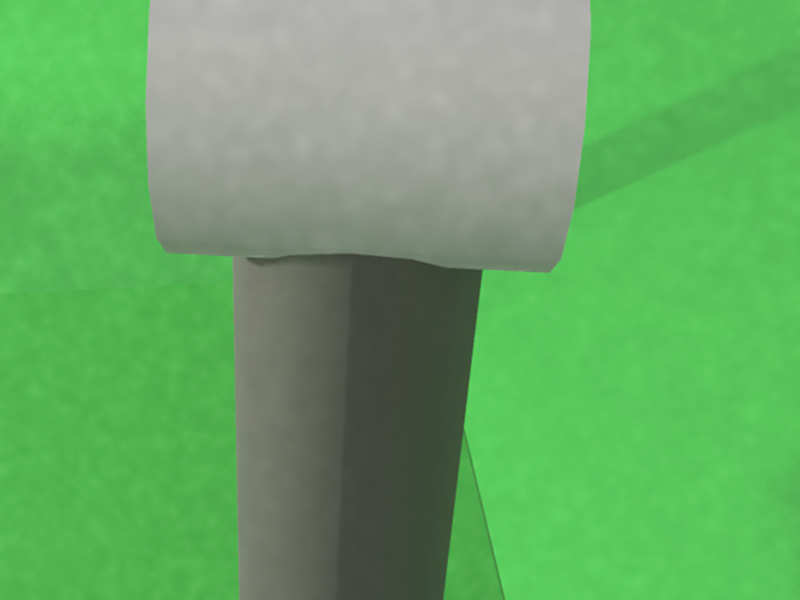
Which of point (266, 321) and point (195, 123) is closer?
point (195, 123)

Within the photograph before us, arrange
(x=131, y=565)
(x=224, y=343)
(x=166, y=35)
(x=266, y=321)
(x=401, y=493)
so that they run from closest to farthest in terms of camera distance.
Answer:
(x=166, y=35)
(x=266, y=321)
(x=401, y=493)
(x=131, y=565)
(x=224, y=343)

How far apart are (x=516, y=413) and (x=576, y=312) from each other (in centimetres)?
22.9

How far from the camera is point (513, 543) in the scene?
1.760 m

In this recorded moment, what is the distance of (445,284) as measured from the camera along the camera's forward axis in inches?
16.07

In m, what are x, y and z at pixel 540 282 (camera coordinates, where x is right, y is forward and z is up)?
(0.208, 2.123, 0.026)

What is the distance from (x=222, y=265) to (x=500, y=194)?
177.1 centimetres

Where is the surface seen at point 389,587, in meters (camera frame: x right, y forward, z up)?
(-0.004, 0.482, -0.097)

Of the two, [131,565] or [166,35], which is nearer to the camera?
[166,35]

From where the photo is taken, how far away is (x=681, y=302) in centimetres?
210.8

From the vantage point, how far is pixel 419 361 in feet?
1.383

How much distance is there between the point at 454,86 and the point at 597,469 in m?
1.548

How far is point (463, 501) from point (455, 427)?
49.0 cm

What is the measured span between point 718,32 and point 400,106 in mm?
2442

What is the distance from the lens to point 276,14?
0.350 metres

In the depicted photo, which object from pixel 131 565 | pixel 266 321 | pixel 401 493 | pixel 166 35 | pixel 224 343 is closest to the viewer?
pixel 166 35

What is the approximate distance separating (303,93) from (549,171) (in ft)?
0.211

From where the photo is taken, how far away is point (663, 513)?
1809 mm

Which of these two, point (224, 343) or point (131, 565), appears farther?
point (224, 343)

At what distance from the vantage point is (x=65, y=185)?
87.72 inches

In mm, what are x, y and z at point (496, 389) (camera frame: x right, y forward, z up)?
(132, 1954, -122)

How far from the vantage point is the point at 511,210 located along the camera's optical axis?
0.366 meters

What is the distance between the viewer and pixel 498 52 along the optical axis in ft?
1.154
